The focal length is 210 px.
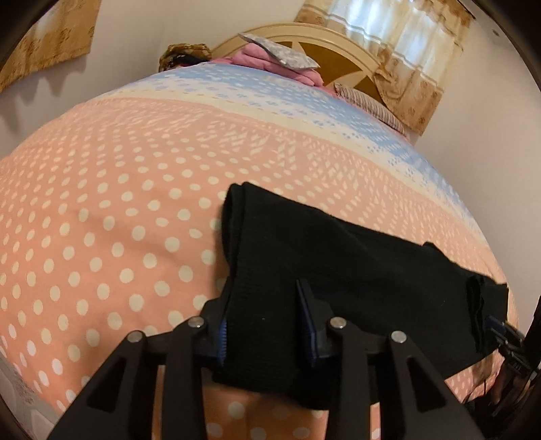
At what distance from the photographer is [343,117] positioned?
2.079 ft

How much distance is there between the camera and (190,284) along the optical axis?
0.111m

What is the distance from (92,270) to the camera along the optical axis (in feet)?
0.296

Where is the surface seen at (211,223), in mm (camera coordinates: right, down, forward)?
(-37, -5, 141)

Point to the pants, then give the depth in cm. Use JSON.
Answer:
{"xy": [338, 257], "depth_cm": 13.0}

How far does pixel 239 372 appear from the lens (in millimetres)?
75

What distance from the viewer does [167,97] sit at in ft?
0.947

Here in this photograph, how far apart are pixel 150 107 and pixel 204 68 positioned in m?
0.607

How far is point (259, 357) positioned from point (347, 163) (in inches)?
12.25

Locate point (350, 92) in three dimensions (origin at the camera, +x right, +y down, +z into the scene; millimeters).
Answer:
(640, -1041, 1197)

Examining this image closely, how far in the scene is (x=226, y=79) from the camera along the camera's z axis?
1.656 ft

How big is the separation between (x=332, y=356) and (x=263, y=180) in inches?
6.46

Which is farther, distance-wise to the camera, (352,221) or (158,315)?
(352,221)

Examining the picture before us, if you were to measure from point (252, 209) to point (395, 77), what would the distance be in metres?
2.053

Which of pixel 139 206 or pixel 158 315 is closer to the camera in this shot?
pixel 158 315

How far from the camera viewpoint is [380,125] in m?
0.954

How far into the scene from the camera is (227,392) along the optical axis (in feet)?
0.262

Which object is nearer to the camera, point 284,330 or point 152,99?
point 284,330
